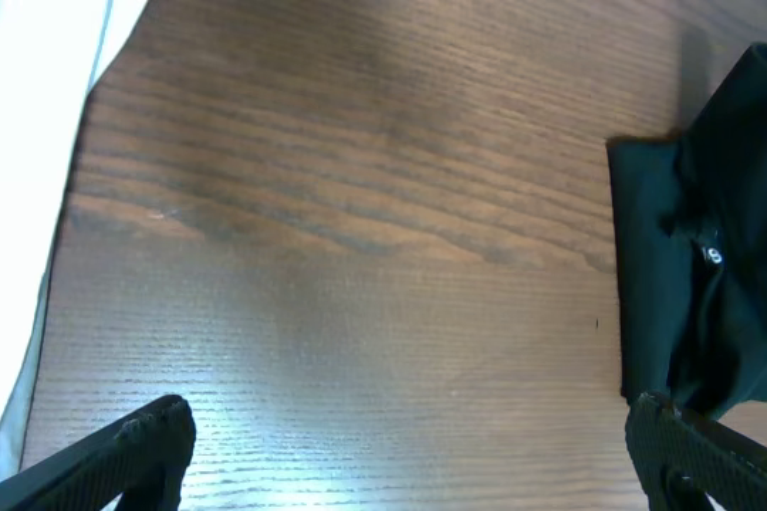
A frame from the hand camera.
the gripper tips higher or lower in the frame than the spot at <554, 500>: higher
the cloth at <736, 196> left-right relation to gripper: right
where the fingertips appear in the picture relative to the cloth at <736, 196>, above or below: below
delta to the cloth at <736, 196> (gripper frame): right 225 mm, down 31 mm and forward 234 mm
